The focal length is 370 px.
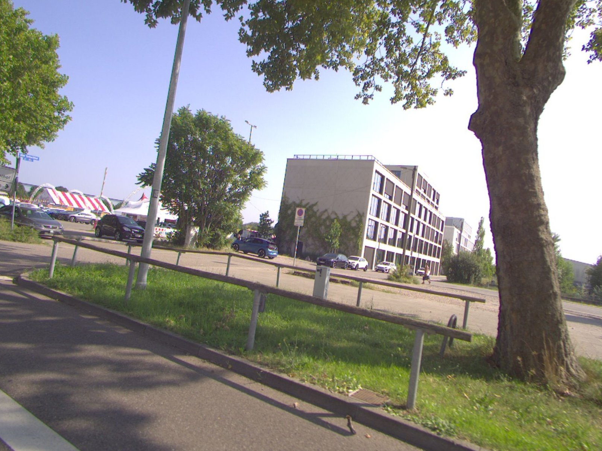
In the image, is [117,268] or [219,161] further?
[219,161]

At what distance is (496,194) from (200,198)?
23.1 meters

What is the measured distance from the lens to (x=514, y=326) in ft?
16.0

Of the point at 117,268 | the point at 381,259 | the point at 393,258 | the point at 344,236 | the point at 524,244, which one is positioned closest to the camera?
the point at 524,244

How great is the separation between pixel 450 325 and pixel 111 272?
7880 mm

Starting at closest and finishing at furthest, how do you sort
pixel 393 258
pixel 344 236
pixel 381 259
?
pixel 344 236
pixel 381 259
pixel 393 258

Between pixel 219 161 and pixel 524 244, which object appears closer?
pixel 524 244

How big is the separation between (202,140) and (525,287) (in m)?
22.4

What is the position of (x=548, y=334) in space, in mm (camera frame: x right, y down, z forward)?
(3196, 1361, 4678)

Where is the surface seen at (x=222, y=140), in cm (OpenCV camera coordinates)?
(-518, -542, 2493)

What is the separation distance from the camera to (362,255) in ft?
165

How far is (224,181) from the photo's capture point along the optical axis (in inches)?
1175

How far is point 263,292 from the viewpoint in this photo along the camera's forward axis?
28.8ft

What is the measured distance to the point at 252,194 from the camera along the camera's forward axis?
2736cm

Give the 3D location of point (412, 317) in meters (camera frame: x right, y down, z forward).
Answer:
(2.68, 2.13, 8.79)

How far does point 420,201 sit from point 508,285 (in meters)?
70.9

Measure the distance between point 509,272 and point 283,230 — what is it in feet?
171

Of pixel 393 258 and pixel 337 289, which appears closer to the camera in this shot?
pixel 337 289

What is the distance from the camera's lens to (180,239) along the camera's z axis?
27.0m

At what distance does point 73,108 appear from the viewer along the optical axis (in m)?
24.9

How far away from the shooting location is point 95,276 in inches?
288

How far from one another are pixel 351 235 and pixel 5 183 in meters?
39.9

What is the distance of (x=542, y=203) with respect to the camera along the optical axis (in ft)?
16.4
